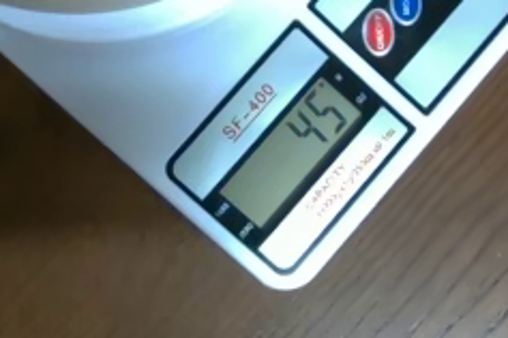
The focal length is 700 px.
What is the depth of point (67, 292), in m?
0.248
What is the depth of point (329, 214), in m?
0.238
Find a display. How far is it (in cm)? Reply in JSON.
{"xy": [318, 123], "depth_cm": 23.8}
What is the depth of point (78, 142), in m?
0.254
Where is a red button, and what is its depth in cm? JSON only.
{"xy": [376, 22], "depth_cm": 24.1}
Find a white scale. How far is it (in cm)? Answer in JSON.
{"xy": [271, 110], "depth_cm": 23.7}
